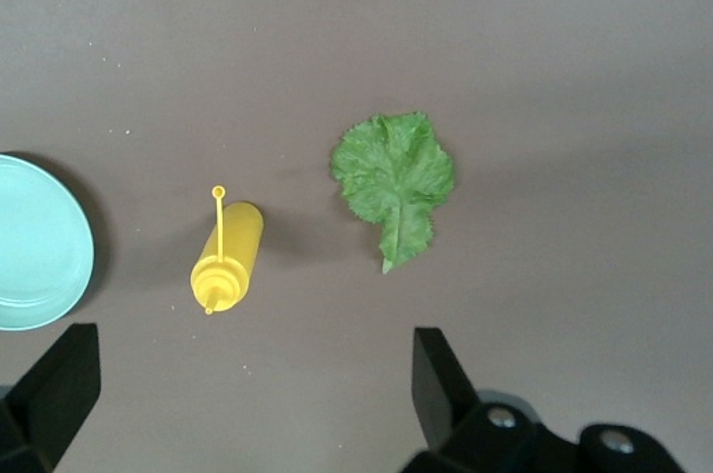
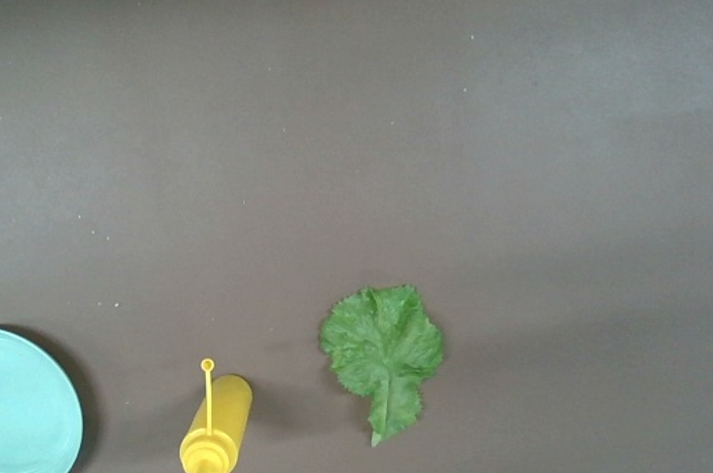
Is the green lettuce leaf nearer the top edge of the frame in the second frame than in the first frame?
No.
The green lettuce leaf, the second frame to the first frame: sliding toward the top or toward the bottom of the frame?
Toward the top.
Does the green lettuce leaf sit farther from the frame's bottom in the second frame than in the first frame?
No.
